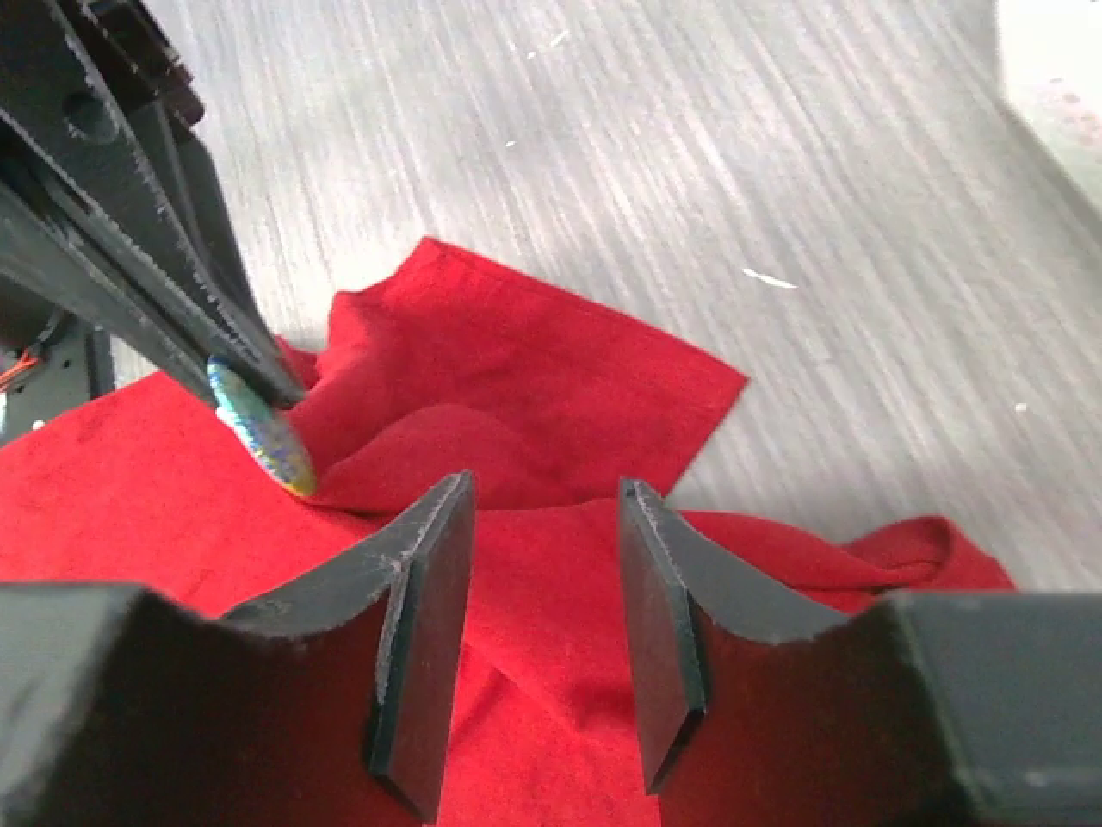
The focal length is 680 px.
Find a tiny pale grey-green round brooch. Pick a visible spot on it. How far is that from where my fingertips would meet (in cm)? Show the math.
Where the fingertips would meet: at (540, 494), depth ≈ 14.9 cm
Tiny pale grey-green round brooch: at (262, 429), depth ≈ 16.2 cm
Ahead = object depth - fingertip depth = 16.2 - 14.9 = 1.3 cm
Right of the fingertips ≈ -6.7 cm
Down from the fingertips ≈ -1.4 cm
Straight-line distance = √(ahead² + right² + down²) = √(1.3² + (-6.7)² + (-1.4)²) = 7.0 cm
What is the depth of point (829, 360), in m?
0.287
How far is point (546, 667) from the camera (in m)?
0.213
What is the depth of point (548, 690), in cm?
21.5
